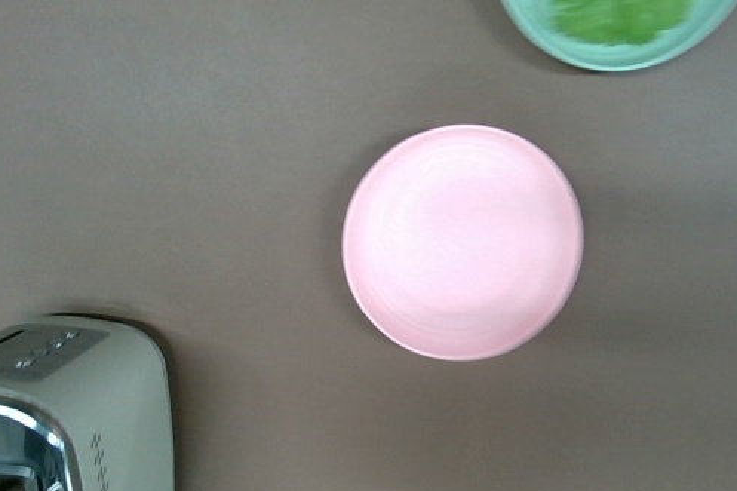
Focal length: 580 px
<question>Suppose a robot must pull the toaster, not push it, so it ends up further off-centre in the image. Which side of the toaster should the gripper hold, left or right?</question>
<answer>Left</answer>
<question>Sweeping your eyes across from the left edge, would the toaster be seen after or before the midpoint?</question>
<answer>Before</answer>
